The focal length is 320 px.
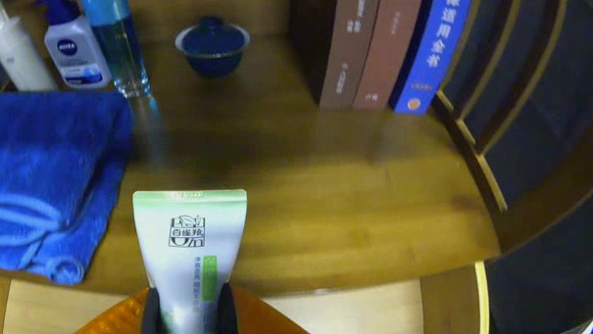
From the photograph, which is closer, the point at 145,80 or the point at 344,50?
the point at 344,50

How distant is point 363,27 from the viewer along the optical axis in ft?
0.788

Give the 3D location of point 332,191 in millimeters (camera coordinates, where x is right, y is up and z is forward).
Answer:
(30, -22, 262)

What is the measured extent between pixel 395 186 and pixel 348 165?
0.156 ft

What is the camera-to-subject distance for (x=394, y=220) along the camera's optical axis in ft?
0.830

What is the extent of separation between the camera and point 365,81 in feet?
0.969

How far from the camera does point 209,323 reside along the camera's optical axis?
0.121m

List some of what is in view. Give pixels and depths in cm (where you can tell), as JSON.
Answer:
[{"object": "white-and-green tube", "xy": [189, 250]}, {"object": "open drawer", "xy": [361, 318], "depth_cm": 30.6}, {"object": "folded blue towel", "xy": [18, 182], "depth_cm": 15.3}]

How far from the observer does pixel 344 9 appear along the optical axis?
22.4 centimetres

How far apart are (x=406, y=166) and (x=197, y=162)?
19.0 cm

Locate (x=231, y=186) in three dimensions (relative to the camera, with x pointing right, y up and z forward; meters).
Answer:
(-0.051, -0.018, 0.251)

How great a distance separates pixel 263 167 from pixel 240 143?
35 millimetres

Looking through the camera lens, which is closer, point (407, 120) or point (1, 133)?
point (1, 133)

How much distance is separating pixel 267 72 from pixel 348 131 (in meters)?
0.124

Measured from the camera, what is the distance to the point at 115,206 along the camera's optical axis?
222 mm

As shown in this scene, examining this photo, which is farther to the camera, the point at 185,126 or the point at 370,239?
the point at 185,126

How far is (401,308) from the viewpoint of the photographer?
12.53 inches

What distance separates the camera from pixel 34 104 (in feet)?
0.637
